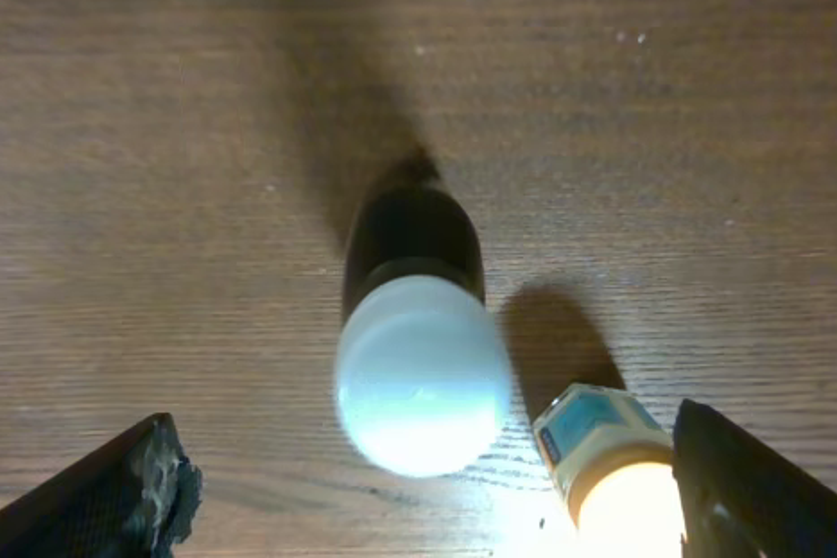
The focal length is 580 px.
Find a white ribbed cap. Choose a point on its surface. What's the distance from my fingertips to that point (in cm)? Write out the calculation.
Where the fingertips would meet: pixel (402, 446), depth ≈ 9.5 cm
White ribbed cap: pixel (422, 357), depth ≈ 9.5 cm
Forward = object depth − fingertip depth = 9.5 − 9.5 = 0.0 cm
Right of the fingertips ≈ 0.3 cm
Down from the fingertips ≈ -1.5 cm
Distance = √(forward² + right² + down²) = √(0.0² + 0.3² + (-1.5)²) = 1.5 cm
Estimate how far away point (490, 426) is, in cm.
9.4
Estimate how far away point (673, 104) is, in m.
0.201
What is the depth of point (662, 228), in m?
0.209
